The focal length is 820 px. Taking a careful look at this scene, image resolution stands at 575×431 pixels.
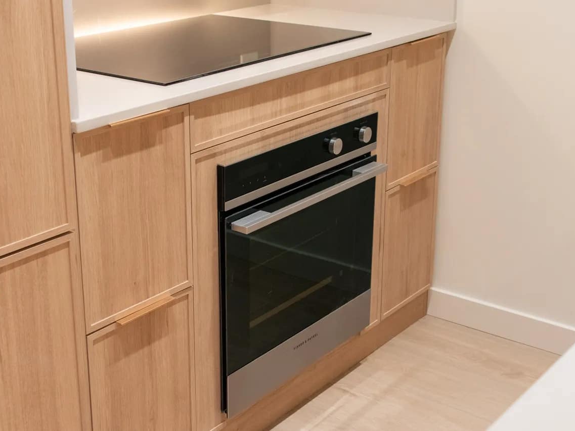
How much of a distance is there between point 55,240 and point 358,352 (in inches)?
51.4

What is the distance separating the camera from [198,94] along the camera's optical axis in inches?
65.8

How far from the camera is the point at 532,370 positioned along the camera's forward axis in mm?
2541

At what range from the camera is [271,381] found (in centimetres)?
210

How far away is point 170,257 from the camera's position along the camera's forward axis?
5.72ft

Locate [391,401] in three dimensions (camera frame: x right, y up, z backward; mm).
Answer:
(299, -536, -2373)

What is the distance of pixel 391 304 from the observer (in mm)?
2606

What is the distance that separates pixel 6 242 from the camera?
1393 mm

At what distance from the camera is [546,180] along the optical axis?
8.26ft

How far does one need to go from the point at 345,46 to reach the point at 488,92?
2.10ft

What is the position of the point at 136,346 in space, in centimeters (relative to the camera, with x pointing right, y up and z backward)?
(-31, -27, -171)

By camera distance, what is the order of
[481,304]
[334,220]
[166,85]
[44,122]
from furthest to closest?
1. [481,304]
2. [334,220]
3. [166,85]
4. [44,122]

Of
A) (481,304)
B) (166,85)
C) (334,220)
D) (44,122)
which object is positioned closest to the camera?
(44,122)

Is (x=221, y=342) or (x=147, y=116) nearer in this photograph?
(x=147, y=116)

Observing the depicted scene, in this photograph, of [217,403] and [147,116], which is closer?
[147,116]

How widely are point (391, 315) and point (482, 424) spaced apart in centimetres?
50

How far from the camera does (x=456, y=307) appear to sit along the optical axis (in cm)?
281

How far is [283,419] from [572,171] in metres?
1.12

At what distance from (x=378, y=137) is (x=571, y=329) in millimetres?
894

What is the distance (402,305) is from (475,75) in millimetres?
767

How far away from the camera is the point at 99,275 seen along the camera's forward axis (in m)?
1.59

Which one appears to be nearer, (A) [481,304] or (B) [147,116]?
(B) [147,116]

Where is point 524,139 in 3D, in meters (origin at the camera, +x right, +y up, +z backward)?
(0.73, 0.23, -2.53)
